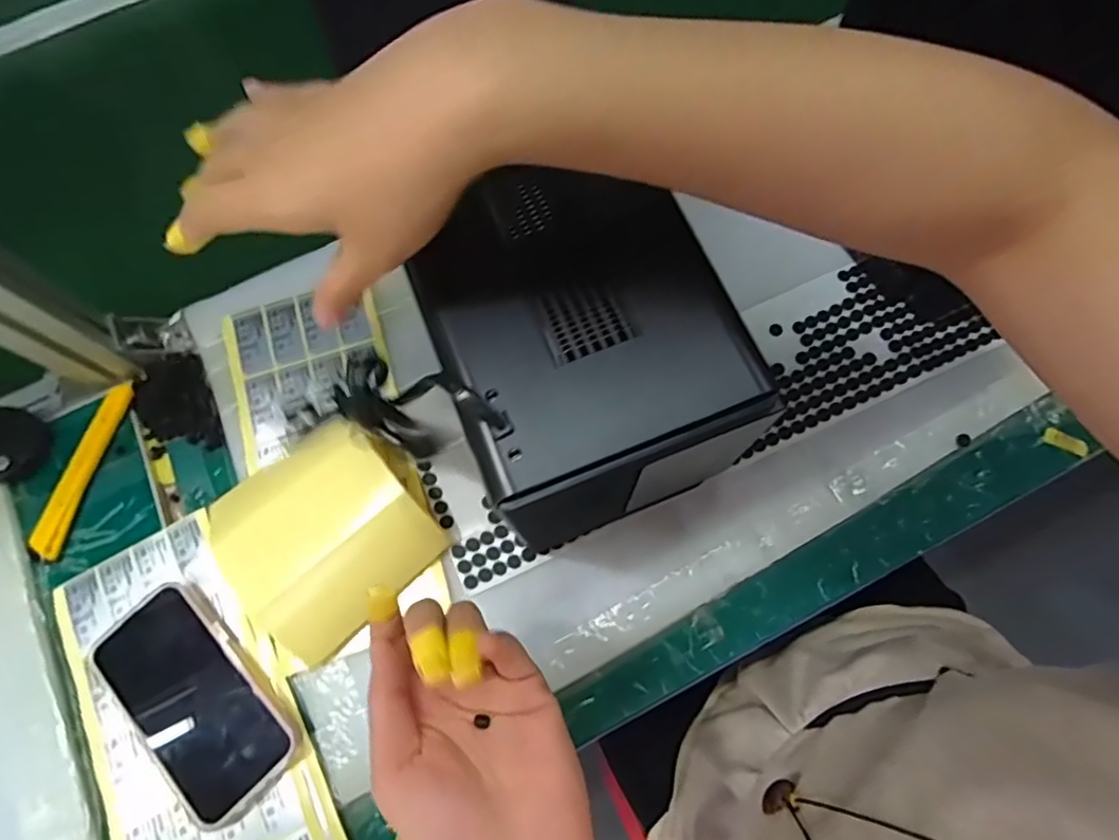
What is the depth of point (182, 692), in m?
0.390
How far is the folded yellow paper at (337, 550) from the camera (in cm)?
41.5
